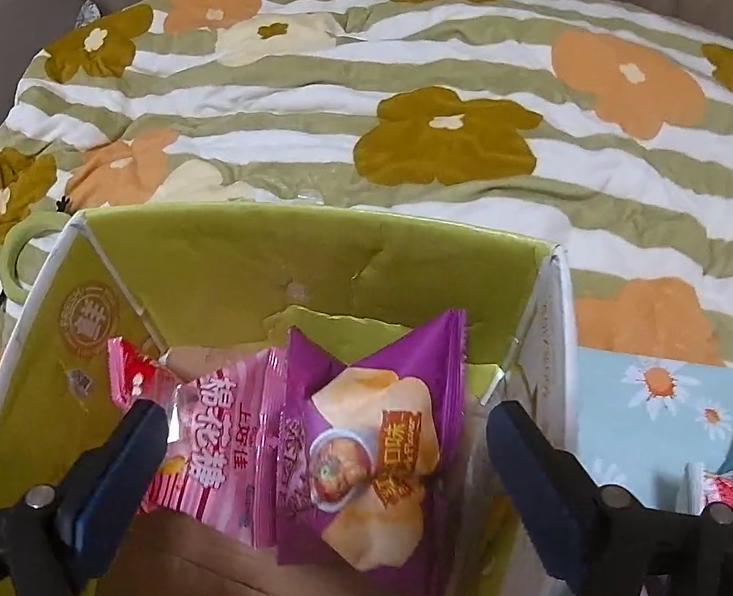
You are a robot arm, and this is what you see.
Depth estimate for the pink packet near <211, 457>, please. Measure in centimeters.
Answer: 20.3
Is the camera closer to the green cardboard box near <211, 247> than to the striped flower blanket near <463, 93>? (yes/no)
Answer: Yes.
depth of the purple chip packet near <379, 443>
Measure in centimeters.
Answer: 16.8
Which sits in front relative to the camera, the surface at <282, 215> or the surface at <67, 169>?
Answer: surface at <282, 215>
What is the distance between the camera and the surface at <392, 190>? Measure in centimeters.
Answer: 56.3
Please report the distance between the lens and the surface at <452, 189>. Measure in centimeters.
Answer: 52.9
Find the distance between the surface at <47, 381> and the camera. Measure in centimeters.
Answer: 19.3
Can you estimate how far the green cardboard box near <211, 247> is from the purple chip packet near <379, 443>? Measure in centimeters.
Answer: 12.8
